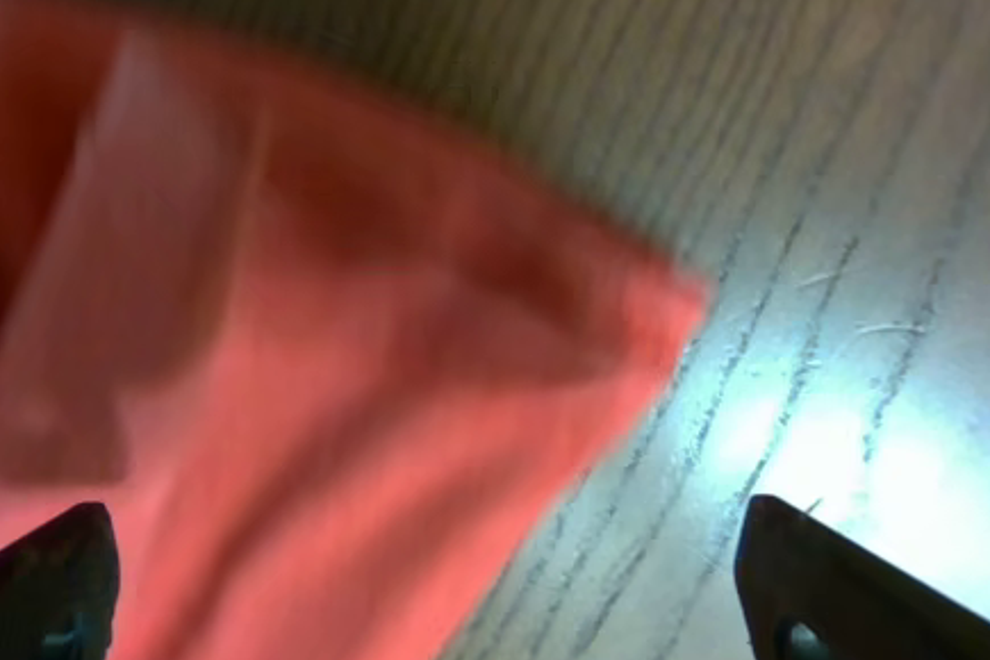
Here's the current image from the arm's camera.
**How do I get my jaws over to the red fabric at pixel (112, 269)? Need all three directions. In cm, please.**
5.7 cm to the left, 1.8 cm up and 5.3 cm forward in the gripper frame.

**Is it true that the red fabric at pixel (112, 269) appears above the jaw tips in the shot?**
Yes.

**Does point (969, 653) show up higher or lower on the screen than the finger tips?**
Point (969, 653) is lower in the image.

